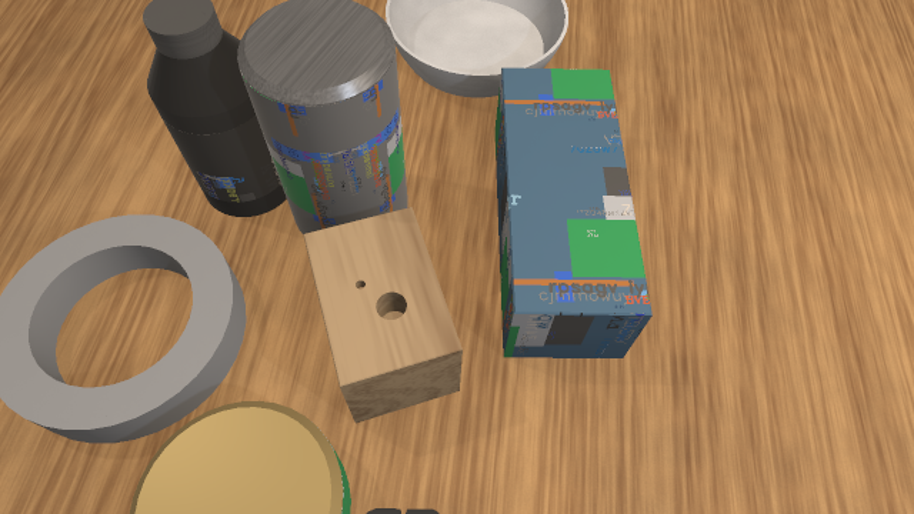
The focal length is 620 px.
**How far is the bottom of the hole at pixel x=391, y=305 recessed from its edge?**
2.0 centimetres.

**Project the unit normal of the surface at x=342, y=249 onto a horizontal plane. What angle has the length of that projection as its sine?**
0°.

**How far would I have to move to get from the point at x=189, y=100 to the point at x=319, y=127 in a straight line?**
7.4 centimetres.

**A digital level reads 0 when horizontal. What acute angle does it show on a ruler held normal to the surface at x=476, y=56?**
90°.

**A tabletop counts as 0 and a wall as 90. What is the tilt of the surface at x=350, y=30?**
0°.

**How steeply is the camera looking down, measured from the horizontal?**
59°.

